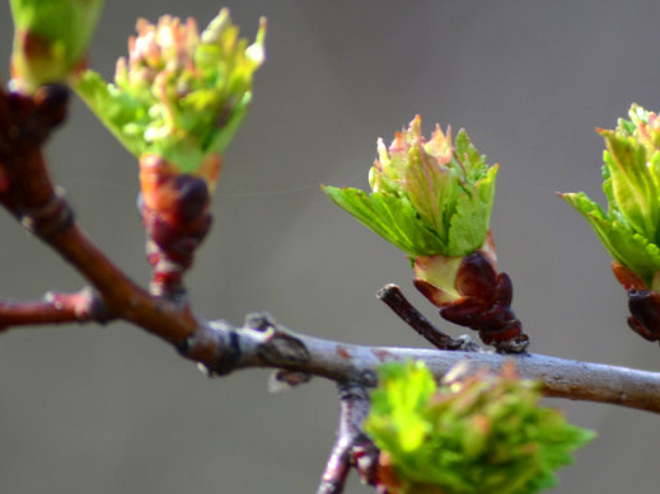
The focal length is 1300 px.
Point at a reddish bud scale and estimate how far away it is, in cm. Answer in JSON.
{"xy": [172, 222], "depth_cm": 11.8}
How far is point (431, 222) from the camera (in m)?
0.15
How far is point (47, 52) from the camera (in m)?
0.11
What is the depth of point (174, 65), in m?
0.12
